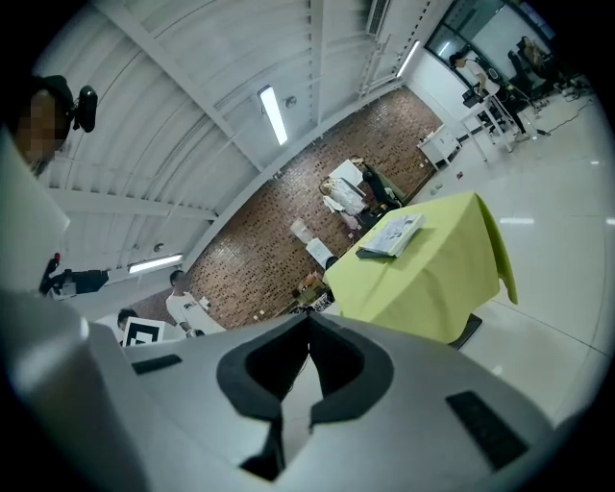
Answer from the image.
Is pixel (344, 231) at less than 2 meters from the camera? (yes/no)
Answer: no
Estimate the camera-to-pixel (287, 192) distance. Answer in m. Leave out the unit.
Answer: 3.03
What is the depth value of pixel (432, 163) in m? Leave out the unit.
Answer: 2.77
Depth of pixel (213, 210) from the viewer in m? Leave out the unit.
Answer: 3.08
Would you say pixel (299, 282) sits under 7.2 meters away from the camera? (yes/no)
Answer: yes
